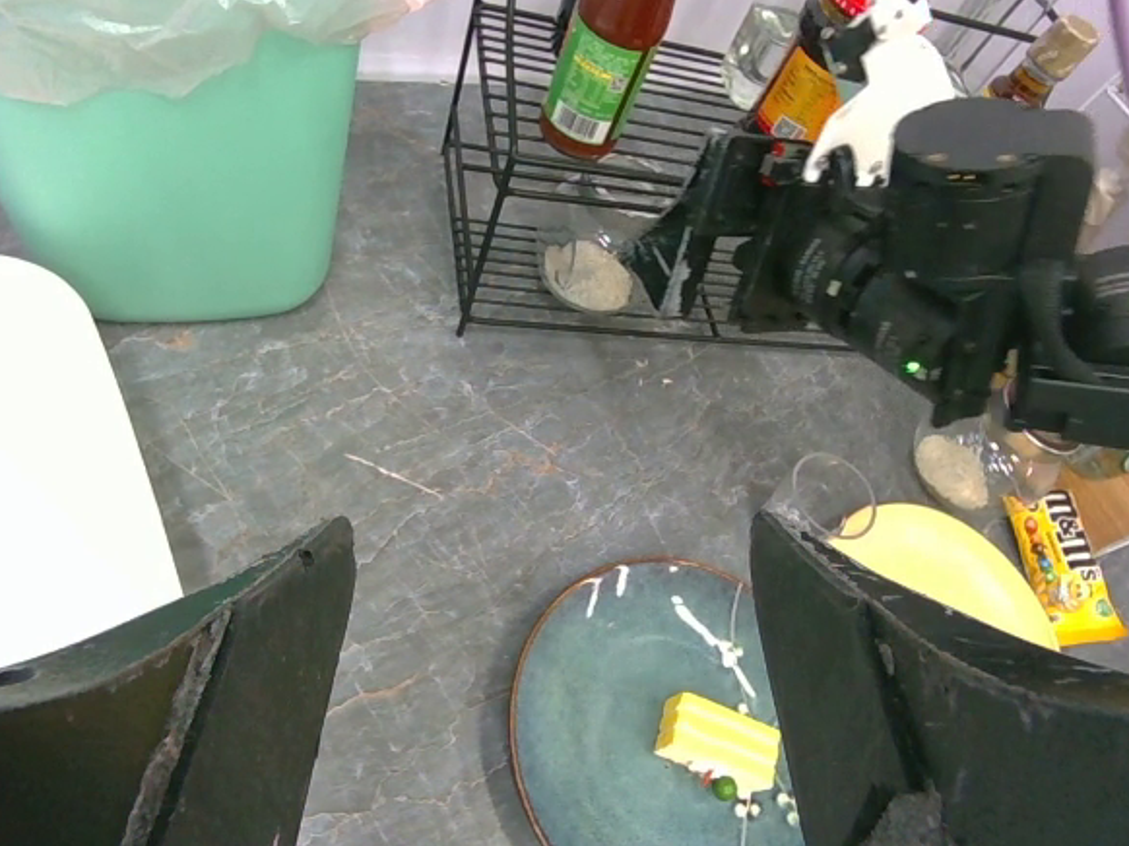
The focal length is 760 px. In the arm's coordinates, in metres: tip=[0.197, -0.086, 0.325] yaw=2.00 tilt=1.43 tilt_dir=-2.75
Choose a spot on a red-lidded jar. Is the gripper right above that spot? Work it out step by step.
Red-lidded jar: pixel (802, 99)
Where the gripper would land: (395, 774)
Offset right in the picture: about 0.184 m
Offset up in the picture: about 0.354 m
Picture right, in the arm's axes = (cos(yaw), sin(yaw)) = (cos(2.00), sin(2.00)) = (-0.416, 0.909)
Picture up, in the arm's axes = (-sin(yaw), cos(yaw)) = (-0.909, -0.416)
Move = offset right * picture right + offset up * picture up = 0.184 * (-0.416, 0.909) + 0.354 * (-0.909, -0.416) = (-0.398, 0.020) m
Target = tip + move = (0.197, -0.086) + (-0.398, 0.020) = (-0.201, -0.066) m
Distance to move = sqrt((-0.398)^2 + 0.020^2) = 0.399 m
Lined up (within 0.02 m)? 0.399 >= 0.02, so no
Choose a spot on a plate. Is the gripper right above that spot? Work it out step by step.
Plate: pixel (629, 823)
Where the gripper would land: (395, 774)
Offset right in the picture: about 0.132 m
Offset up in the picture: about -0.022 m
Picture right, in the arm's axes = (cos(yaw), sin(yaw)) = (cos(2.00), sin(2.00)) = (-0.416, 0.909)
Picture up, in the arm's axes = (-sin(yaw), cos(yaw)) = (-0.909, -0.416)
Move = offset right * picture right + offset up * picture up = 0.132 * (-0.416, 0.909) + (-0.022) * (-0.909, -0.416) = (-0.035, 0.129) m
Target = tip + move = (0.197, -0.086) + (-0.035, 0.129) = (0.162, 0.043) m
Distance to move = sqrt((-0.035)^2 + 0.129^2) = 0.134 m
Lined up (within 0.02 m)? 0.134 >= 0.02, so no
